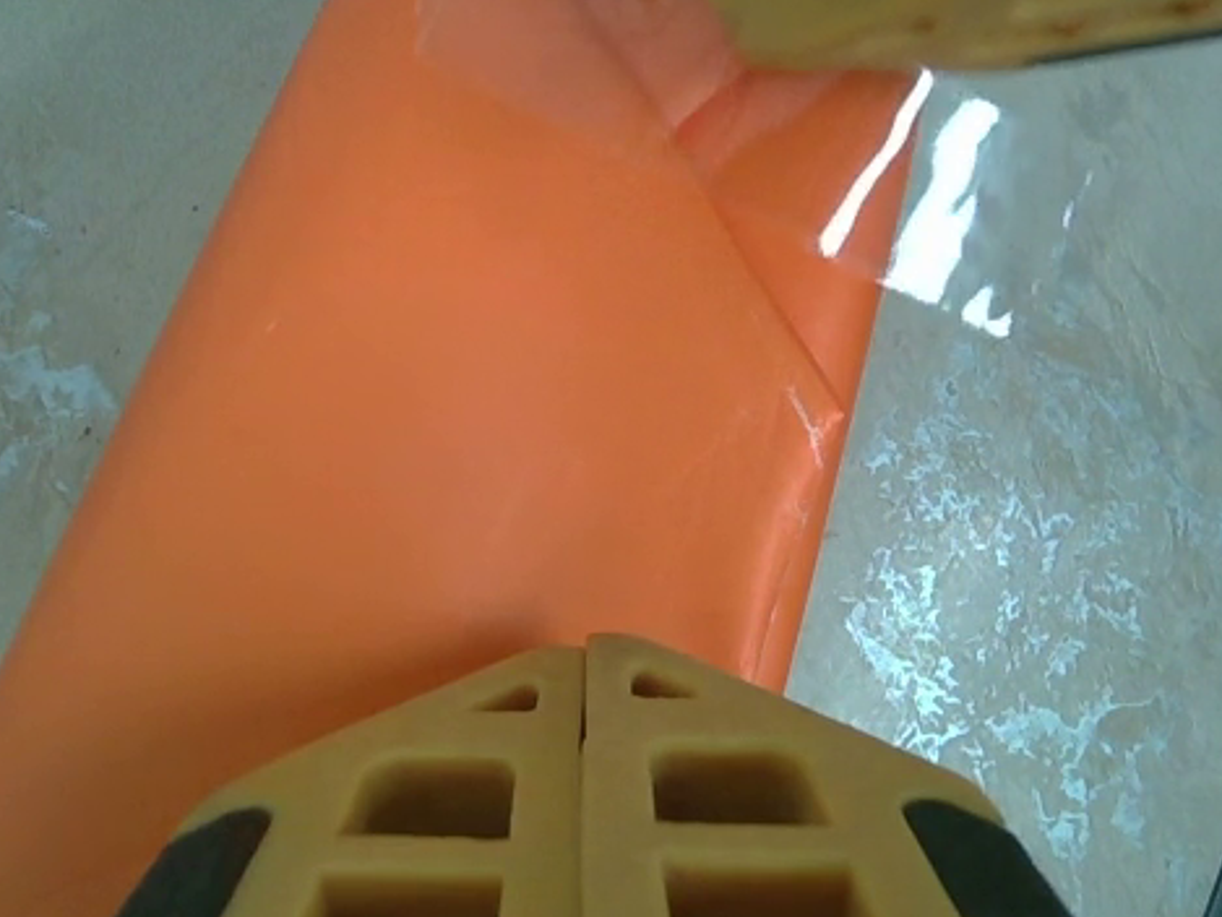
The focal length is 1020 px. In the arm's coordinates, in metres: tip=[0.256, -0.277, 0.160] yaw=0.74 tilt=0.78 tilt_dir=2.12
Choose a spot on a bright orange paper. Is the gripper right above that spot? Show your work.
Bright orange paper: pixel (498, 379)
Going straight down, the gripper lands at: (460, 652)
Offset right in the image ≈ -0.008 m (measured in the arm's xy plane; from this camera angle, the point appears right of the landing spot)
Offset up in the image ≈ 0.029 m
Image right, in the arm's axes = (cos(yaw), sin(yaw)) = (cos(0.74), sin(0.74)) = (0.738, 0.674)
Image up, in the arm's axes = (-sin(yaw), cos(yaw)) = (-0.674, 0.738)
Move = offset right · image right + offset up · image up = -0.008 · (0.738, 0.674) + 0.029 · (-0.674, 0.738) = (-0.025, 0.016) m
Target = tip + move = (0.256, -0.277) + (-0.025, 0.016) = (0.231, -0.261) m
Distance to move = √((-0.025)² + 0.016²) = 0.030 m
Lined up (within 0.02 m)? 0.030 ≥ 0.02, so no
